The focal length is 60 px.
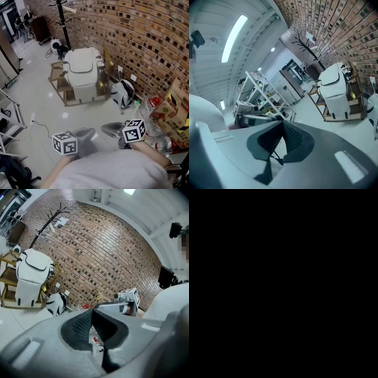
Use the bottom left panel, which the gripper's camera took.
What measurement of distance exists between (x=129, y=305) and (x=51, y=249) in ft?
4.743

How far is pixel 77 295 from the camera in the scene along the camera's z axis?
102.6cm

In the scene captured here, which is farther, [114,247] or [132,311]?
[114,247]

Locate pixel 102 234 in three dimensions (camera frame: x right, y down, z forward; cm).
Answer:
(15.5, -91.6, 84.8)

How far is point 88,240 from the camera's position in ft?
2.830

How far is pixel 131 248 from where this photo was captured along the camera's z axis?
0.897 meters

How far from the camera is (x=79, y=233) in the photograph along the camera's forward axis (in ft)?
2.721

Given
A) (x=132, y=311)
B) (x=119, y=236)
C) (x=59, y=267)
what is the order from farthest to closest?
(x=119, y=236), (x=59, y=267), (x=132, y=311)

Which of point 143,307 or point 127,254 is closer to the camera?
point 127,254

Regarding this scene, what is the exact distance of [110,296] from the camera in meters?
1.035

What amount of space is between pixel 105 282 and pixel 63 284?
2.560 ft

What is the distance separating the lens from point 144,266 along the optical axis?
3.152 ft

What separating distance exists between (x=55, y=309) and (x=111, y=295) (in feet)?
3.346

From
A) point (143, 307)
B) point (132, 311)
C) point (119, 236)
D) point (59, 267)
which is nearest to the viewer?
point (132, 311)

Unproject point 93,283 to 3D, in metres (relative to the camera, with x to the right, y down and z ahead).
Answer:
(-0.016, 0.010, 0.994)

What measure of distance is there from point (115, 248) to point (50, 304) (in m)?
1.513

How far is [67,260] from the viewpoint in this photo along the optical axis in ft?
2.997

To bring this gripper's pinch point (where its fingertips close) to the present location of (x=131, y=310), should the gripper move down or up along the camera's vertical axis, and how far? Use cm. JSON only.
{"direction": "down", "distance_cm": 4.5}

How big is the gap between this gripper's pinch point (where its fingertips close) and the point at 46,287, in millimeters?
845

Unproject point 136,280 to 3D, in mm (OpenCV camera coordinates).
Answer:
(857, -63, 1004)

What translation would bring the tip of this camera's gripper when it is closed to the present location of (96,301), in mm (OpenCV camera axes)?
(19, 203, 645)

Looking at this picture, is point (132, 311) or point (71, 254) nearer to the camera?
point (132, 311)

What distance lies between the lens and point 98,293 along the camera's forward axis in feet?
3.064

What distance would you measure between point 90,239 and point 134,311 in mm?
1158

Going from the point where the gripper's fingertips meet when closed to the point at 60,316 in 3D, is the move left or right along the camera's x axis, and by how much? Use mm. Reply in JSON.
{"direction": "left", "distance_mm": 55}

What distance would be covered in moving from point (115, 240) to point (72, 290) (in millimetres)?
1282

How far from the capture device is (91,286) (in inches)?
39.37
